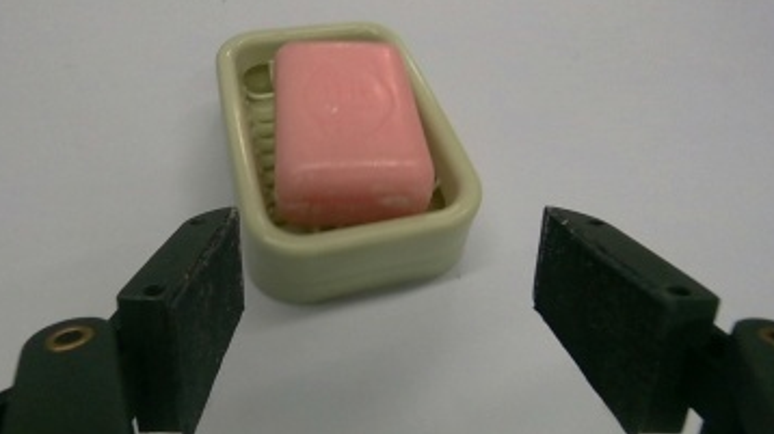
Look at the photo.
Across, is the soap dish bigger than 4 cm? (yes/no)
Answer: Yes.
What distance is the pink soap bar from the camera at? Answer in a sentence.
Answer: Along the camera's viewing axis, the pink soap bar is 15.7 cm out.
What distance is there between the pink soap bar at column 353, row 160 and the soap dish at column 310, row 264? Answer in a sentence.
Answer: distance from the pink soap bar at column 353, row 160 to the soap dish at column 310, row 264 is roughly 3.7 cm
